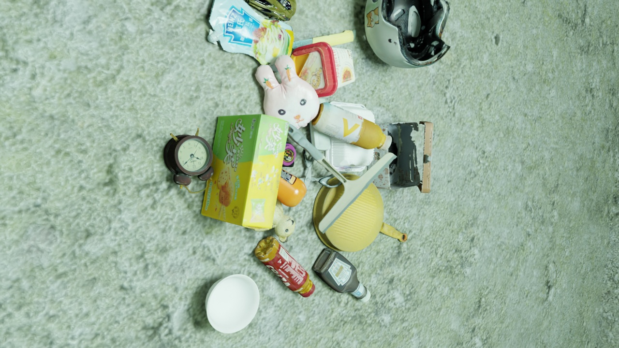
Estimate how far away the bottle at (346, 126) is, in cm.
101.4
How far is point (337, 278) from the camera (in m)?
1.101
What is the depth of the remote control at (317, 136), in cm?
104.3
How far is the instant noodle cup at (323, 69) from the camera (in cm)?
100.7
